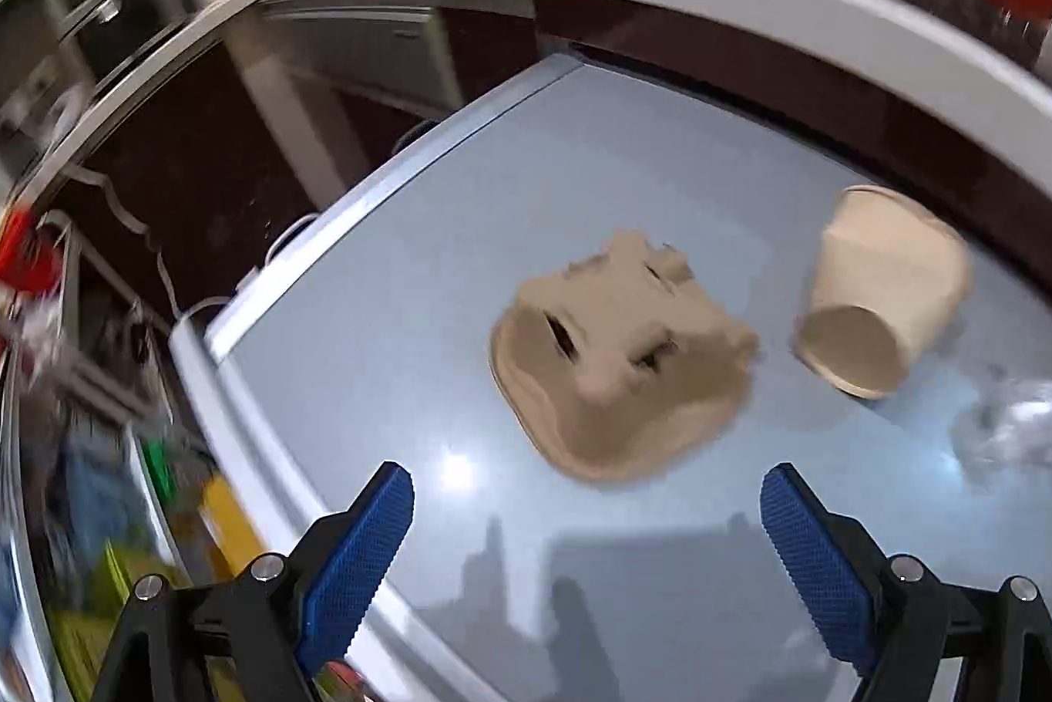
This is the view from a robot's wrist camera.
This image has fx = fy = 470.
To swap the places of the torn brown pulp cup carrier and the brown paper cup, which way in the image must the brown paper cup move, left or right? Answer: left
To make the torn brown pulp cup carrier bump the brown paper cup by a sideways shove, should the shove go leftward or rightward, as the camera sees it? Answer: rightward
